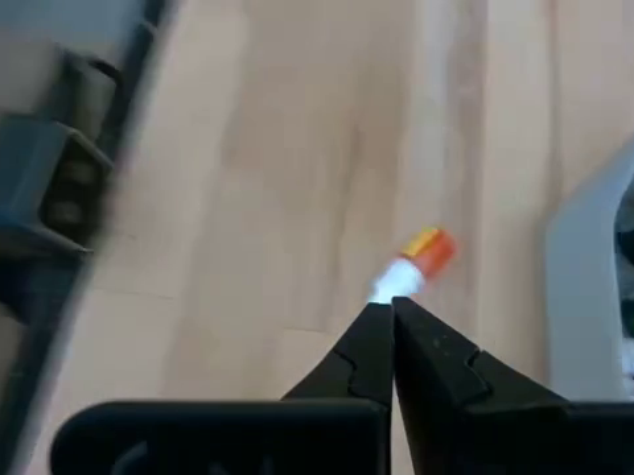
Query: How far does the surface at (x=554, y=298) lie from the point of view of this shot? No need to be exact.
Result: ~20 centimetres.
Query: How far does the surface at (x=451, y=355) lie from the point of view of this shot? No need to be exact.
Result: ~7 centimetres.
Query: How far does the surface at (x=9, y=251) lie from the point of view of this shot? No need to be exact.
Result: ~19 centimetres.
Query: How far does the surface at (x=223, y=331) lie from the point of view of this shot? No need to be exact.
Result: ~20 centimetres.
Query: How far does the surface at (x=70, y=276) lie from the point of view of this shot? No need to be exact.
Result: ~21 centimetres.
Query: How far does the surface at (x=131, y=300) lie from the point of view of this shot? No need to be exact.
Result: ~20 centimetres.
